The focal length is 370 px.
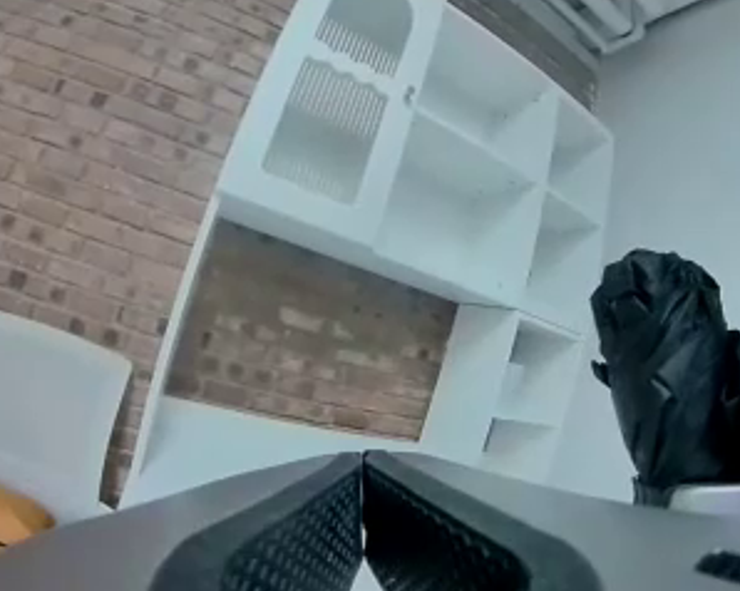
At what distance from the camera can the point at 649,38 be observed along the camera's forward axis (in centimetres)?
121.3

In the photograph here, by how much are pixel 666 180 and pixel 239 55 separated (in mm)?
1424

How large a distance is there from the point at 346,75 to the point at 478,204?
56.8 cm

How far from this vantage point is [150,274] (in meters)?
0.791

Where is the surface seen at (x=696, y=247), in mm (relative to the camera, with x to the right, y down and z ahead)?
(1021, -138, 962)

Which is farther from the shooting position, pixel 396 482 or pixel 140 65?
pixel 140 65

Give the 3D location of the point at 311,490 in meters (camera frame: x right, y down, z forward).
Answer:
(-0.014, 0.047, 0.085)

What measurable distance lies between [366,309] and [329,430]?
13.22 inches

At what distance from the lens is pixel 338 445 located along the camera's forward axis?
34.82 inches

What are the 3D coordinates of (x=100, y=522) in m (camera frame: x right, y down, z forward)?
(-0.056, 0.049, 0.062)

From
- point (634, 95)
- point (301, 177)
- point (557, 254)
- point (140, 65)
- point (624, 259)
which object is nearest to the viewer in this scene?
point (624, 259)

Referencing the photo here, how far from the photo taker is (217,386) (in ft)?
2.842

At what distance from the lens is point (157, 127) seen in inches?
30.35

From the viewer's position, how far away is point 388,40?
0.689m

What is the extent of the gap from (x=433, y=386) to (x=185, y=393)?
706mm

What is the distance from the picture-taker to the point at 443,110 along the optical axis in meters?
1.002

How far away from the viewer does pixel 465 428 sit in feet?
2.906

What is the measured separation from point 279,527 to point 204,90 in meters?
1.004

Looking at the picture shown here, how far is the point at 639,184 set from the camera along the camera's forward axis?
1.187 m

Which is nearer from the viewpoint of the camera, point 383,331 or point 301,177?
point 301,177

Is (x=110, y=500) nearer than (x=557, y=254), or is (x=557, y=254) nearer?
(x=110, y=500)

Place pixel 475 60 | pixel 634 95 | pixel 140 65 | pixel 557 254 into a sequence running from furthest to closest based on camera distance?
pixel 634 95
pixel 557 254
pixel 475 60
pixel 140 65

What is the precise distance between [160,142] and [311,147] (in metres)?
0.432
